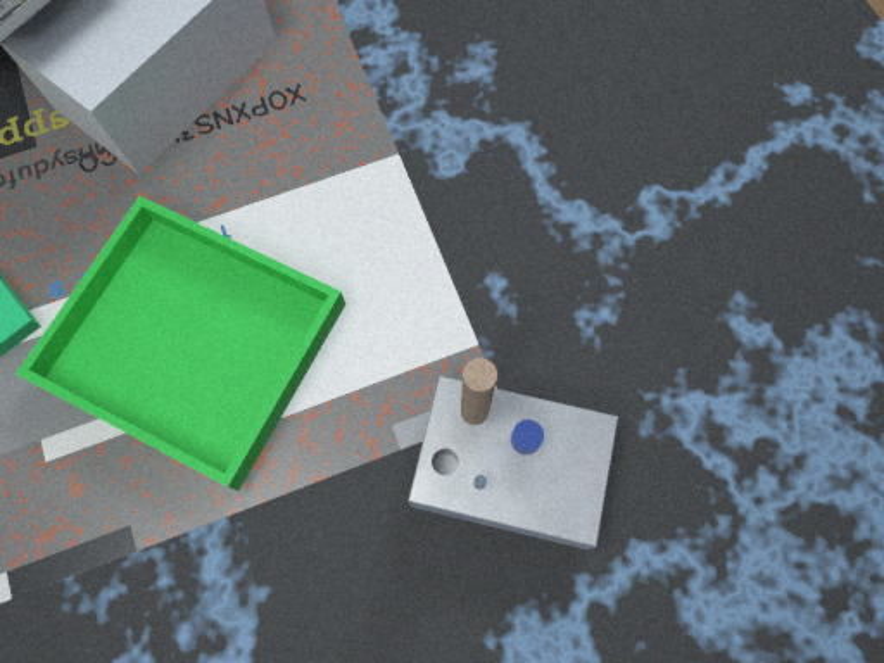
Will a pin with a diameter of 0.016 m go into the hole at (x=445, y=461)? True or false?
False.
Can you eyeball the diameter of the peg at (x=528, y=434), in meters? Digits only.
0.013
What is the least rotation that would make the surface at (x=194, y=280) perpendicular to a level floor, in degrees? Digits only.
90
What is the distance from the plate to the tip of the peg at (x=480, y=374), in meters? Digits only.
0.059
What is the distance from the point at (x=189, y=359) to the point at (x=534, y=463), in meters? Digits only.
0.162
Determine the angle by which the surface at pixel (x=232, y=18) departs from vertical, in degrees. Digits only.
0
